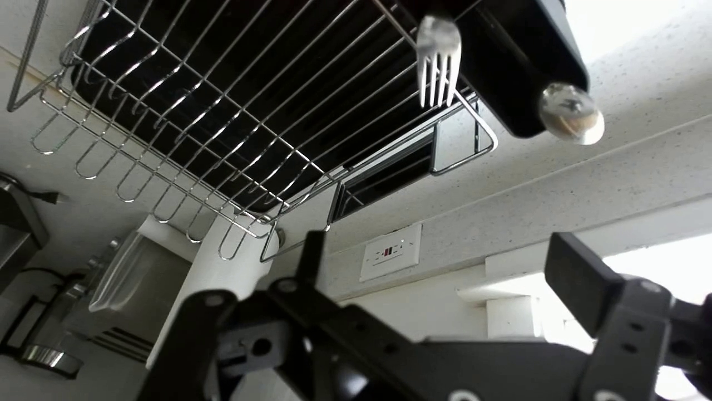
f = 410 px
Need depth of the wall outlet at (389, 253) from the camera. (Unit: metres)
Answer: Approx. 0.686 m
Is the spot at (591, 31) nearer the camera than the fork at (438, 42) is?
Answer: No
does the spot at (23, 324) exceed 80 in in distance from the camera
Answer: No
